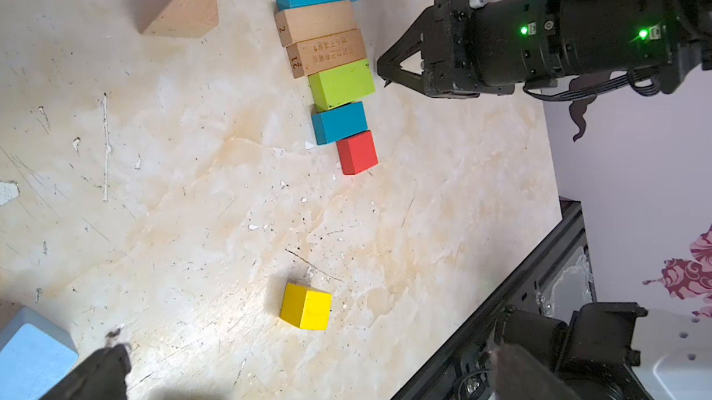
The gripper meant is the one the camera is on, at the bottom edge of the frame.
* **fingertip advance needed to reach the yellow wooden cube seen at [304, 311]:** 14cm
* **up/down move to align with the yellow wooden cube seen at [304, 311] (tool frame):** down: 13cm
